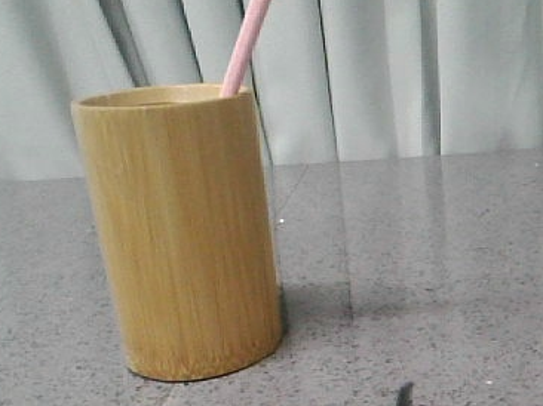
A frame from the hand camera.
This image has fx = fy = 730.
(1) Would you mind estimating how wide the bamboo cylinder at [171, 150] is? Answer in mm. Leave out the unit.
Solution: 78
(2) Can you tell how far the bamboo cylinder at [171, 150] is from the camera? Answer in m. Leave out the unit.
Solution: 0.312
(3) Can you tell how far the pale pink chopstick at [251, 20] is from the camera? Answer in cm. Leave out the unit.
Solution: 31.3
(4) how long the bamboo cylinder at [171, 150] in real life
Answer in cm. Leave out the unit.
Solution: 15.0
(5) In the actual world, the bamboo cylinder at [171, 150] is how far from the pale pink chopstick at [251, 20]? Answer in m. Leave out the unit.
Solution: 0.065
